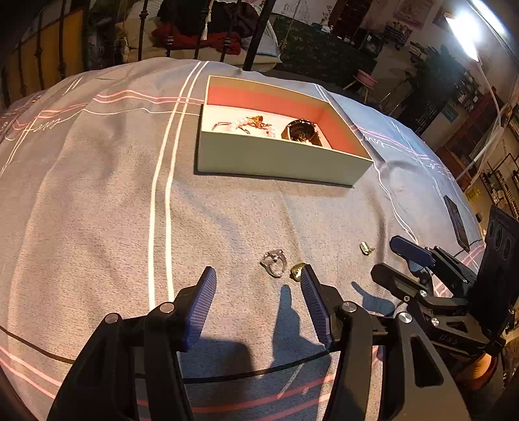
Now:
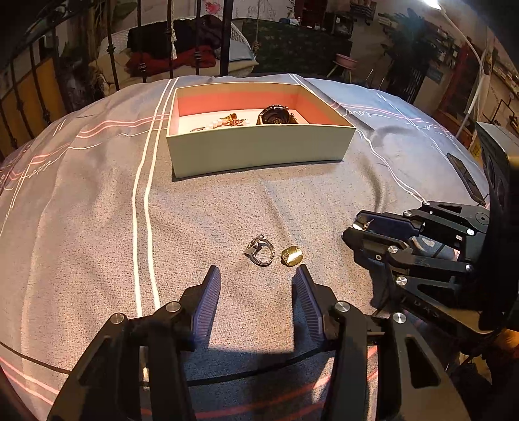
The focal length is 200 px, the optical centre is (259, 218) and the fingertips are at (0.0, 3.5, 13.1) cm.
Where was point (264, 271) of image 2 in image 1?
[276, 282]
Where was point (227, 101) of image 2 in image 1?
[255, 101]
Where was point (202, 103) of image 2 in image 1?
[230, 97]
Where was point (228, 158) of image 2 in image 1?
[255, 165]
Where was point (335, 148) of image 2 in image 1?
[350, 175]
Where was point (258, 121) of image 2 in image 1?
[285, 131]
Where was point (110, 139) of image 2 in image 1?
[130, 110]
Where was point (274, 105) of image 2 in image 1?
[303, 120]
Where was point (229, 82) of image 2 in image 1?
[261, 83]
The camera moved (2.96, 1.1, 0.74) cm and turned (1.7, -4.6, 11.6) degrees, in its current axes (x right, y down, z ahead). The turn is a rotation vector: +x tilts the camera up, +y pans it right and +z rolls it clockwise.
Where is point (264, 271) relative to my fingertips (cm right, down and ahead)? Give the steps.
Match in image 1: (276, 282)
Lens distortion: small
Without the rotation = (276, 282) rotated by (-1.7, 4.6, -11.6) degrees = (306, 283)
Parallax in x = 306 - 264 = 42 px
Pixels from centre = 306 - 259 = 47 px
Depth = (focal length * move right - pixels from centre * move ahead) / parallax = (200 * 2.96 - 47 * 0.74) / 42 = (592 - 34.78) / 42 = 557.22 / 42 = 13.3 cm
Right of the camera ~ 0.4 cm
Down from the camera ~ 3.7 cm
Offset = (right, down, depth) - fingertips = (0.4, 3.7, 13.3) - (0.0, 3.5, 13.1) = (0.4, 0.2, 0.2) cm
Would closing now pinch that exact spot? yes
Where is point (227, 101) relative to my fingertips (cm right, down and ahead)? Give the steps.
Match in image 1: (255, 101)
Lens distortion: too large to triangulate
Depth ~ 26.2 cm
Right of the camera ~ -4.8 cm
Down from the camera ~ -17.6 cm
Offset = (right, down, depth) - fingertips = (-4.8, -17.6, 26.2) - (0.0, 3.5, 13.1) = (-4.8, -21.1, 13.1) cm
Would closing now pinch that exact spot? no
